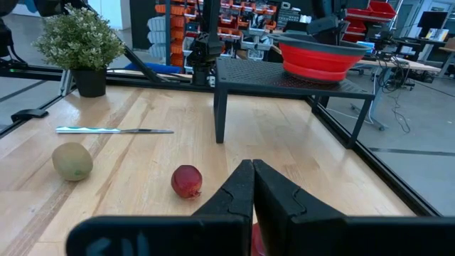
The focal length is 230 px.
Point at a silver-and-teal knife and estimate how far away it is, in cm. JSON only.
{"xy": [62, 129], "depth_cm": 45.8}
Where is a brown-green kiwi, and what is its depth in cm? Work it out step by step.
Position in the image: (72, 158)
Edges: (63, 144), (81, 179)
Apparent span = √((81 - 63)² + (179 - 144)²) = 39 px
Real span ≈ 6.1 cm
Depth = focal length · real span / apparent span = 230 · 6.1 / 39 = 36.0 cm
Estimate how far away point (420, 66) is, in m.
2.41
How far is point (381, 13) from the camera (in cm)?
410.4
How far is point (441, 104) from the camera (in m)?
3.88
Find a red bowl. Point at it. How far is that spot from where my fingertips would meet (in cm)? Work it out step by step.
Where the fingertips would meet: at (250, 168), depth ≈ 10.9 cm
Red bowl: at (320, 61), depth ≈ 44.7 cm
Ahead = object depth - fingertip depth = 44.7 - 10.9 = 33.8 cm
Right of the fingertips ≈ 16.9 cm
Down from the fingertips ≈ -15.0 cm
Total distance = √(ahead² + right² + down²) = √(33.8² + 16.9² + (-15.0)²) = 40.7 cm
